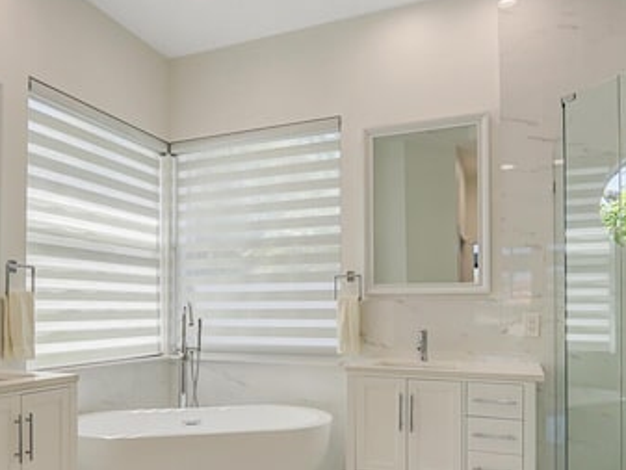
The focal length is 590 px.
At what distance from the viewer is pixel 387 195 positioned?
12.1ft

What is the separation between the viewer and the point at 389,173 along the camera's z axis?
369cm

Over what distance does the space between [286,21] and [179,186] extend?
1.31 metres

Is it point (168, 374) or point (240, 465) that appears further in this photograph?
point (168, 374)

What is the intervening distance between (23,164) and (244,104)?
5.28ft

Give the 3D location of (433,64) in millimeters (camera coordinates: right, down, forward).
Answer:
(683, -982, 3631)

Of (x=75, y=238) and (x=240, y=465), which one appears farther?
(x=75, y=238)

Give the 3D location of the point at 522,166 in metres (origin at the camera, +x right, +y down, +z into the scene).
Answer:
(1.13, -0.36, 3.41)

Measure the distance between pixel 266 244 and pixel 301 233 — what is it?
0.26 m

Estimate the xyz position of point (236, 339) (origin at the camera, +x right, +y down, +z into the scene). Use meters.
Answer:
(-0.52, 0.71, 3.89)

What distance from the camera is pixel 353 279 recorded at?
143 inches

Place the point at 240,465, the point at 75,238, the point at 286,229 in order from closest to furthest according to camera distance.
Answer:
the point at 240,465 → the point at 75,238 → the point at 286,229

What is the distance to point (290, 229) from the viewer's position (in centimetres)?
385

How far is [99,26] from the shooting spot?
138 inches

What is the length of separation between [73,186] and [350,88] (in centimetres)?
179

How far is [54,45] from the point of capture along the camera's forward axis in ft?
10.3

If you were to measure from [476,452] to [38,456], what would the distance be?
1987 mm

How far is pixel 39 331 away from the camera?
9.62 ft

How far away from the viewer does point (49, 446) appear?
7.35 feet

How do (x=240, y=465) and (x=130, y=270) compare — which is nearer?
(x=240, y=465)

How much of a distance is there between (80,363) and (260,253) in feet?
4.45

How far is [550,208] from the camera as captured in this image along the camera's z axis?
131 inches

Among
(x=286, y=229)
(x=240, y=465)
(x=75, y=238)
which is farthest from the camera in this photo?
(x=286, y=229)
